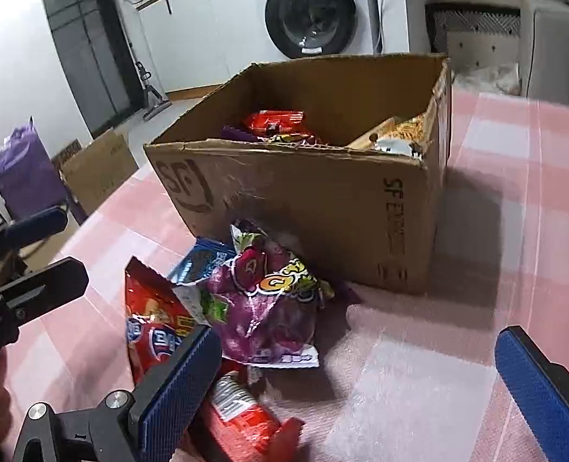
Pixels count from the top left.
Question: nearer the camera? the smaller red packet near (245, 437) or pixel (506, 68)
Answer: The smaller red packet near (245, 437)

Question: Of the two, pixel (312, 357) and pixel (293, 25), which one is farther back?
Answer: Pixel (293, 25)

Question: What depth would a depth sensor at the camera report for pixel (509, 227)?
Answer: 24.4 centimetres

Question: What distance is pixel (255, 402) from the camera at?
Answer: 17.6 centimetres

